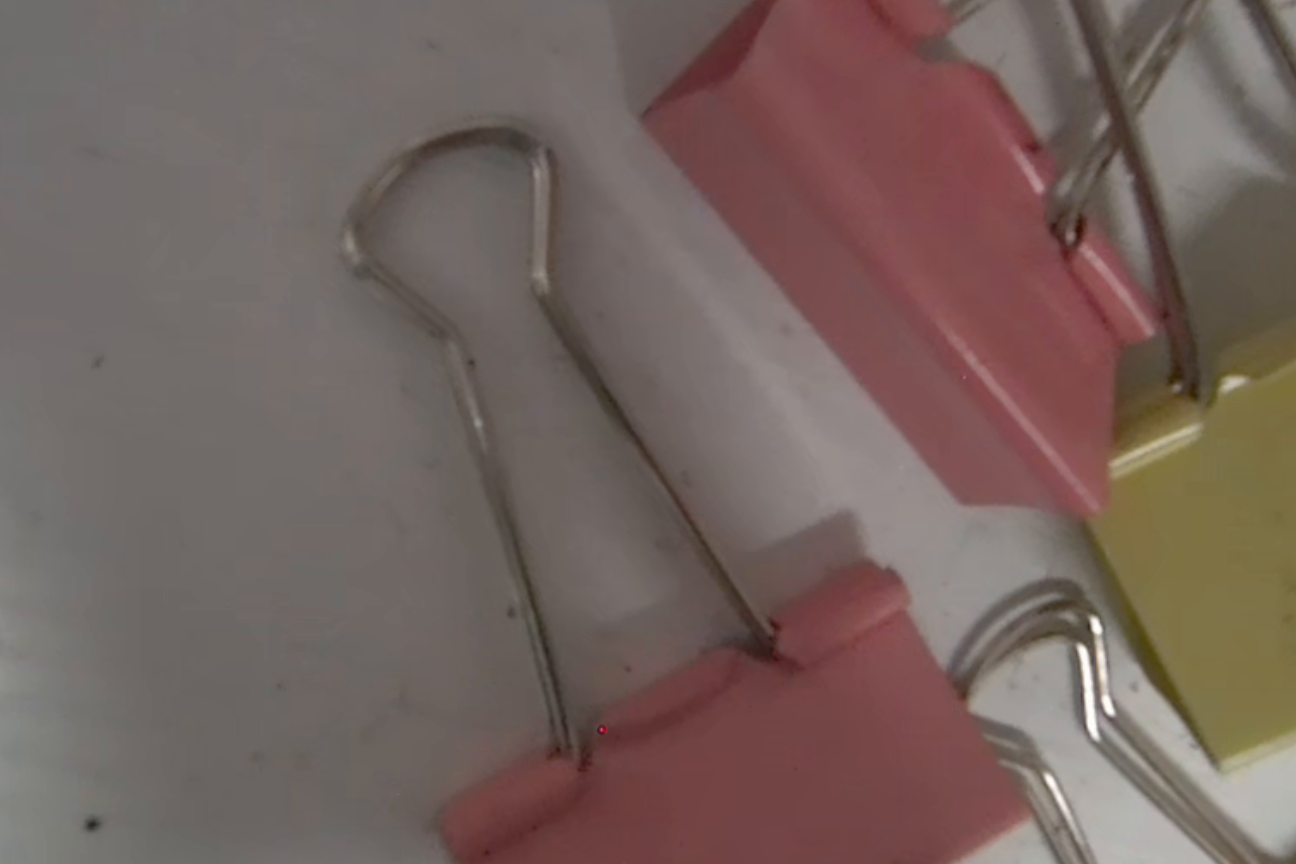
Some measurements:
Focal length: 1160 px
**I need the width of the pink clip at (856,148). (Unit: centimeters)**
About 2.7 centimeters

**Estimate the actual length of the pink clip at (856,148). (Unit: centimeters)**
About 5.1 centimeters

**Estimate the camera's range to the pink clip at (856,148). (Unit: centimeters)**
About 9.5 centimeters

